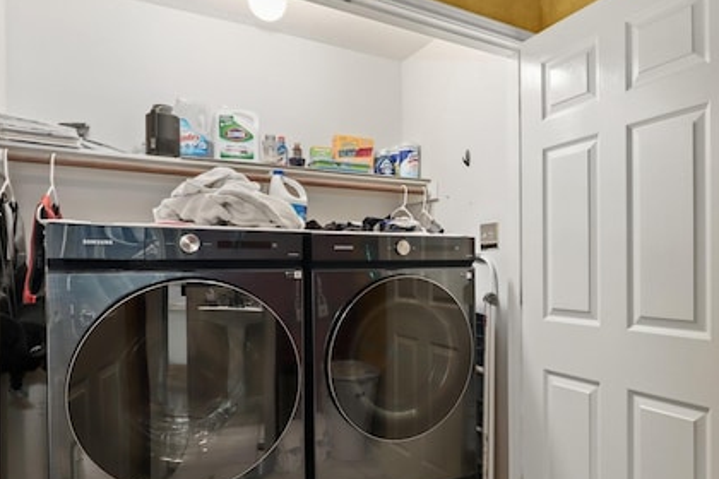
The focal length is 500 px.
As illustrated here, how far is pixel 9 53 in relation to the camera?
2189mm

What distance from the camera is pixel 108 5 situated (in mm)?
2360

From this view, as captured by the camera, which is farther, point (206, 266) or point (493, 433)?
point (493, 433)

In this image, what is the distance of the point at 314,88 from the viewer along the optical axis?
9.00ft

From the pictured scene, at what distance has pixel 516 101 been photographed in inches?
75.0

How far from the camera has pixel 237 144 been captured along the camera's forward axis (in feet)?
7.60

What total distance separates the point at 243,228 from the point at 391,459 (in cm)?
96

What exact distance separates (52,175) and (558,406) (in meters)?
2.00

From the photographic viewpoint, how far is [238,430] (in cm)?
156

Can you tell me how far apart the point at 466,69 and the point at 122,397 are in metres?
1.95

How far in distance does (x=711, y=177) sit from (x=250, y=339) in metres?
1.38

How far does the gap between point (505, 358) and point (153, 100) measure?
77.1 inches

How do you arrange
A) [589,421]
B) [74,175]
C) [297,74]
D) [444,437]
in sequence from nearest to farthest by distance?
[589,421]
[444,437]
[74,175]
[297,74]

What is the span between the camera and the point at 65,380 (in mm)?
1391

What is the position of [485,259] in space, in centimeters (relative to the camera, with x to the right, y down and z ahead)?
(56, 9, 212)

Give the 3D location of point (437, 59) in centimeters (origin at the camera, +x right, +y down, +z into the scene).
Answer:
(42, -94, 262)

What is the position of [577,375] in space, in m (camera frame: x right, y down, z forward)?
(0.72, 0.45, 1.54)

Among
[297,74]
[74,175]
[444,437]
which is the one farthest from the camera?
[297,74]

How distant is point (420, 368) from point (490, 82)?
4.25 feet

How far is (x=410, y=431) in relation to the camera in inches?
70.8

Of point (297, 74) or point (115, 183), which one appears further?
point (297, 74)

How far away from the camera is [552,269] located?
1.65 metres

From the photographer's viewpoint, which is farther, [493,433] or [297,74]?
[297,74]
